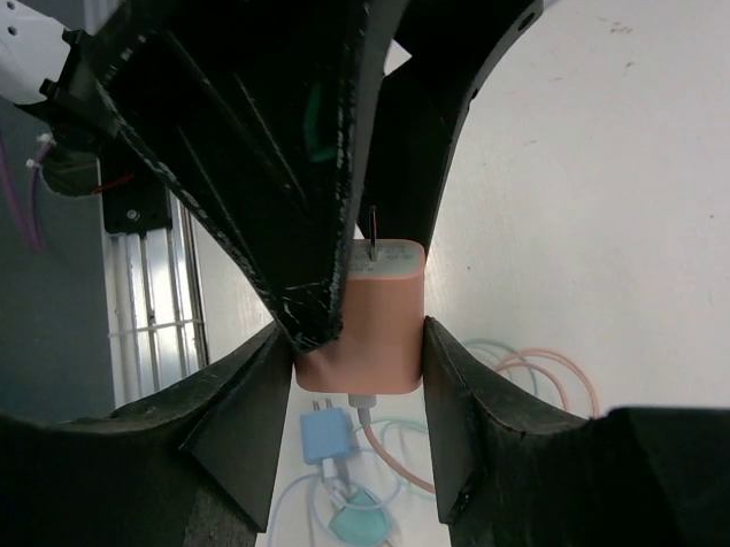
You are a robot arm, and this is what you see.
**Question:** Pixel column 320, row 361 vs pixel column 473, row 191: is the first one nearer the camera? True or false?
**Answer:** True.

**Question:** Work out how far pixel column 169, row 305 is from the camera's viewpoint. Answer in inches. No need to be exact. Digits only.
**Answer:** 19

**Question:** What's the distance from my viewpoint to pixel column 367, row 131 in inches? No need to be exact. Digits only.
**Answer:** 4

